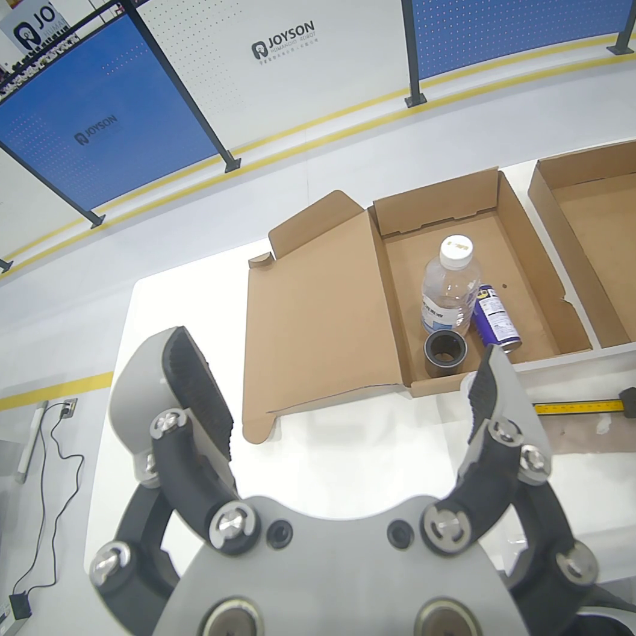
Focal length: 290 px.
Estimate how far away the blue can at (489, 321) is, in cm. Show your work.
Actual size: about 4.3 cm
Endpoints: (476, 329), (506, 312)
Size in the image = sqrt((506 - 476)^2 + (329 - 312)^2) = 34 px
Distance from the camera = focal length * actual size / size in the image = 290 * 4.3 / 34 = 36.7 cm
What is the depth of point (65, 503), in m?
1.383
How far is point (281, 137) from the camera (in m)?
2.256
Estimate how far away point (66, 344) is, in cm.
196.1
